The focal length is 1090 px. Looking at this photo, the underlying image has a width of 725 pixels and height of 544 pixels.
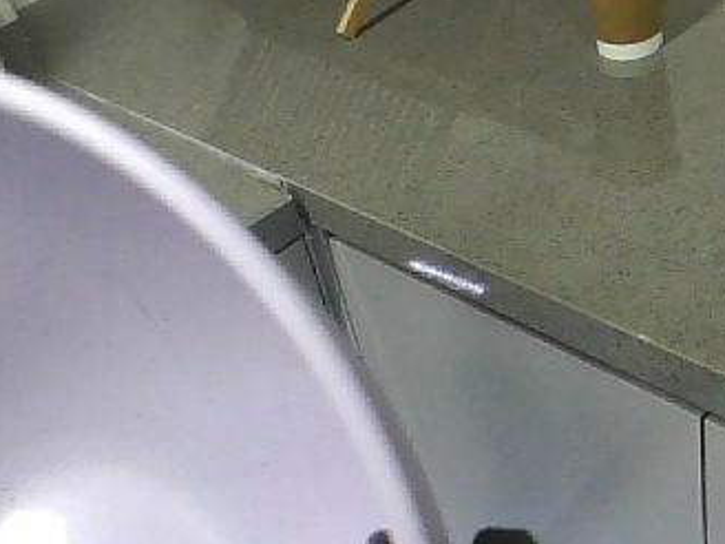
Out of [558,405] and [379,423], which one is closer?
[379,423]

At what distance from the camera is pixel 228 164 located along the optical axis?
3.330ft

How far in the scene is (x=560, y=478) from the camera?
91.2 centimetres

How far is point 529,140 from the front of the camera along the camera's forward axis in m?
0.930

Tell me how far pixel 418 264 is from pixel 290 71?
338 millimetres

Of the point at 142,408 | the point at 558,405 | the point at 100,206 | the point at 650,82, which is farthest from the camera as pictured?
the point at 650,82

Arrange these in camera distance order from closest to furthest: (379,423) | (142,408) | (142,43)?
(379,423) → (142,408) → (142,43)

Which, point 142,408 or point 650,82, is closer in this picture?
point 142,408

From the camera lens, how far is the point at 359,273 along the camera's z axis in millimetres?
972

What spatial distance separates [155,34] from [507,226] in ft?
1.951

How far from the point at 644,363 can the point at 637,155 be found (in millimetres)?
219

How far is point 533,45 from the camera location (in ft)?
3.483

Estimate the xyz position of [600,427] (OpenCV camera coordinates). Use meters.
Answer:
(0.180, 0.118, 0.819)

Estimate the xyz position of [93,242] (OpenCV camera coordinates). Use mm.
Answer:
(-35, -4, 148)

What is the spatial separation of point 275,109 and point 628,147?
355mm

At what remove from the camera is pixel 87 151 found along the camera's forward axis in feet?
0.437

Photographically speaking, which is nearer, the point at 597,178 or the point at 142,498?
the point at 142,498

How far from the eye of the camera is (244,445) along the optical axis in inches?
6.14

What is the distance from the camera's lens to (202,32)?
1251mm

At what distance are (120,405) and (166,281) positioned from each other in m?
0.027

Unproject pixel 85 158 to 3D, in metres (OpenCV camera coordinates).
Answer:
(-0.033, -0.013, 0.135)

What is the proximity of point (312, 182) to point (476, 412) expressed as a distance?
245mm

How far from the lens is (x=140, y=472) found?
16.8 centimetres
